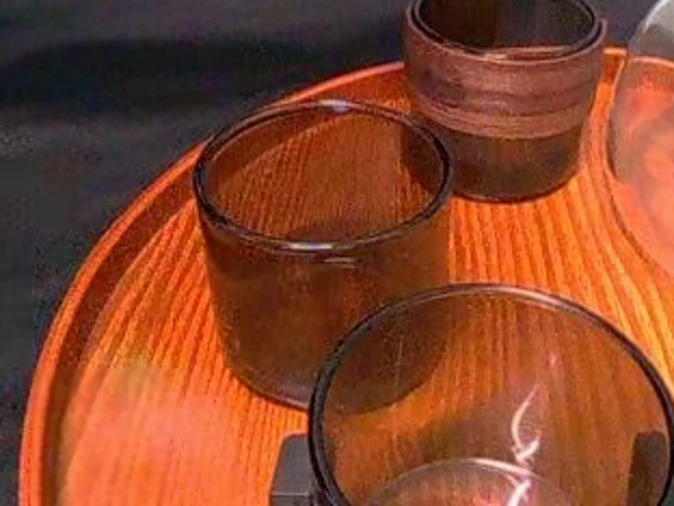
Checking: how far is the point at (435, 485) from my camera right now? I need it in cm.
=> Looks like 19.6 centimeters.
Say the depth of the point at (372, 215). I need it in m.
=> It's roughly 0.268 meters from the lens.
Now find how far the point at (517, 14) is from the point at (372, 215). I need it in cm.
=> It's about 11.3 centimeters.
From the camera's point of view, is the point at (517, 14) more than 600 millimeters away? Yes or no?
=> no
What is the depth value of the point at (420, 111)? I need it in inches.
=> The depth is 11.9 inches.
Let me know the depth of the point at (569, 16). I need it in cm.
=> Roughly 30.6 centimeters.
